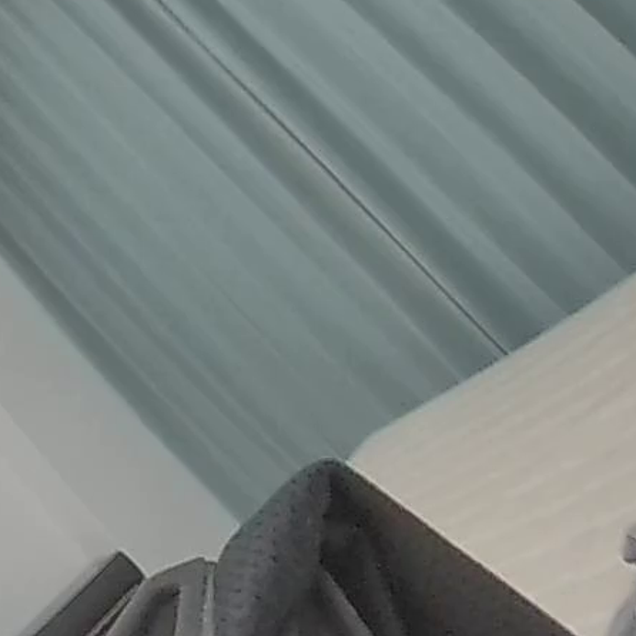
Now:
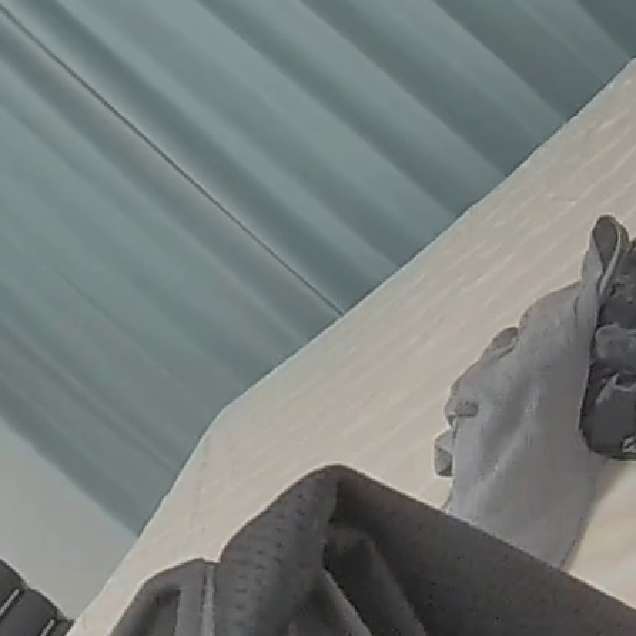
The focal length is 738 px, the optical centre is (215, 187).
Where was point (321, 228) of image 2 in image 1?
[490, 265]
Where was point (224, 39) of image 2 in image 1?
[402, 68]
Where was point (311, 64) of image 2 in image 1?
[490, 100]
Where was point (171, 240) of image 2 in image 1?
[331, 262]
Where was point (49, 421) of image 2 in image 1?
[186, 425]
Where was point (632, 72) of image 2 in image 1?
out of view
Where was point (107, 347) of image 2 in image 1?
[254, 360]
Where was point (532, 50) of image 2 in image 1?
out of view
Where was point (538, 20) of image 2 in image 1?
out of view
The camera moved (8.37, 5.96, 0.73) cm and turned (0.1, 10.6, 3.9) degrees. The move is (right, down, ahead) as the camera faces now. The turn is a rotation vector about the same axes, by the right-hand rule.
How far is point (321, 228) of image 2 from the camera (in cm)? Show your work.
Same point in image 1: (490, 265)
Lens distortion: too large to triangulate
Estimated depth: about 191.6 cm
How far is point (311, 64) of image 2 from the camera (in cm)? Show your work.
Same point in image 1: (490, 100)
Lens distortion: too large to triangulate
Estimated depth: about 173.1 cm
